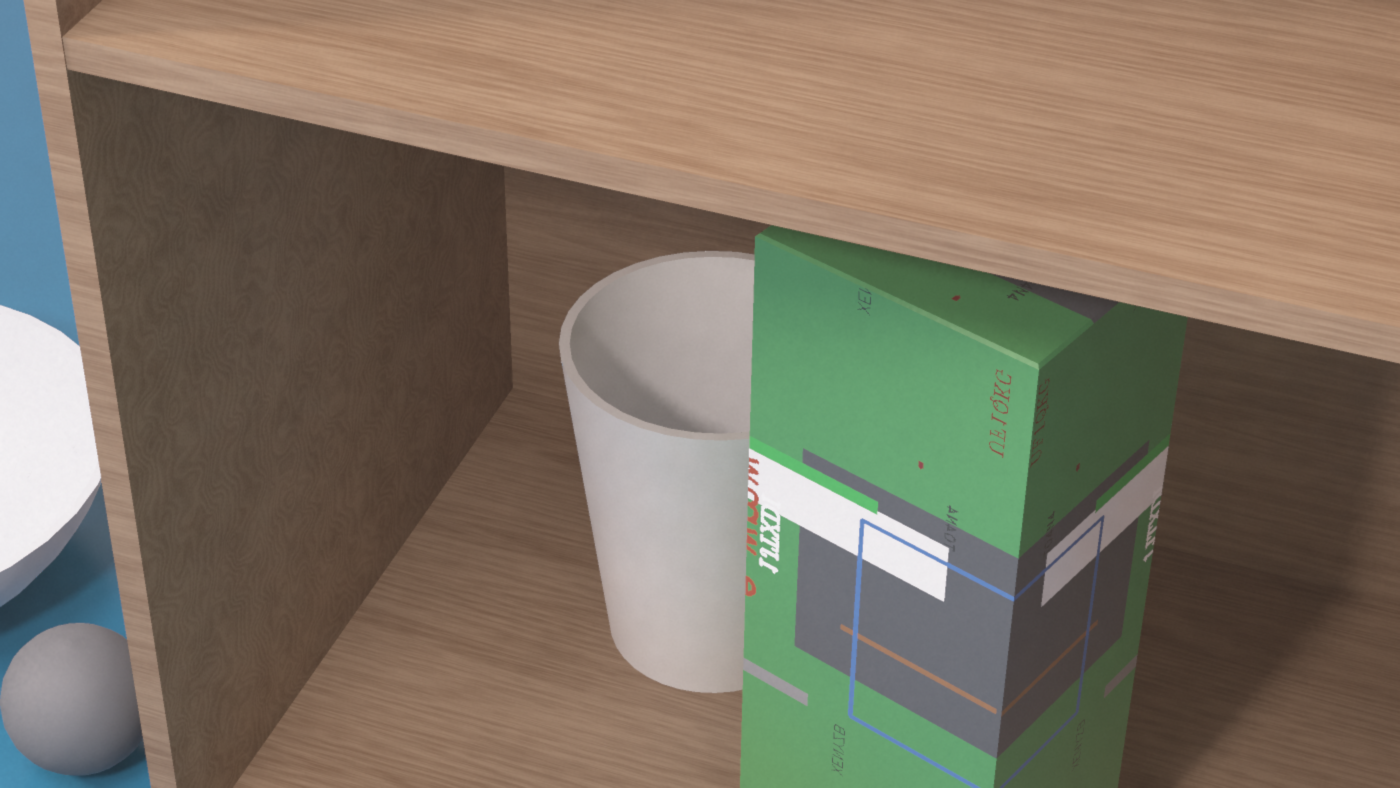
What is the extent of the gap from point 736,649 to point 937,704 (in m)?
0.142

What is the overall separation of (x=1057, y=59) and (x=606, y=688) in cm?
29.1

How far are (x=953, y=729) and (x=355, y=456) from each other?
228mm

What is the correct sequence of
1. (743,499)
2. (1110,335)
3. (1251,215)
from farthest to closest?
(743,499) → (1110,335) → (1251,215)

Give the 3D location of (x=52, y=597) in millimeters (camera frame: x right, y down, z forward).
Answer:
(-203, 64, 861)

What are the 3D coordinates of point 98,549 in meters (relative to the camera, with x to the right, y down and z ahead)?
(-0.192, 0.050, 0.879)

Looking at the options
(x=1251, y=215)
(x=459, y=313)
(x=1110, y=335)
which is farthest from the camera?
(x=459, y=313)

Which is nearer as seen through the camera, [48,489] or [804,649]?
[804,649]

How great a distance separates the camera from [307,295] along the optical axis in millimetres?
758

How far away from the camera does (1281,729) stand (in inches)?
31.84

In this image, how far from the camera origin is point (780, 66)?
23.54 inches

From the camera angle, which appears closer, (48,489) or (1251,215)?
(1251,215)

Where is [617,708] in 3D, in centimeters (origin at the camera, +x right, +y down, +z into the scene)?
(-2.4, 9.3, 81.3)

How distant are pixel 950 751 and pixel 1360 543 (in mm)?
223

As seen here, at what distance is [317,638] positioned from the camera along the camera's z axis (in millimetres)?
820

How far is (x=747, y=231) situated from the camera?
858 mm

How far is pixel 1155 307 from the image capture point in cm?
54.3

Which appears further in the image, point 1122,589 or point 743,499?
point 743,499

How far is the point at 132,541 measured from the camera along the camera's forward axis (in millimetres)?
696

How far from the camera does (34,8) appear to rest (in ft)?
1.975

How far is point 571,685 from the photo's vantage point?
0.820 m

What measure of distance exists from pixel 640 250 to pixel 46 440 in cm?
20.2

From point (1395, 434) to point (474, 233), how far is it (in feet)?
0.947
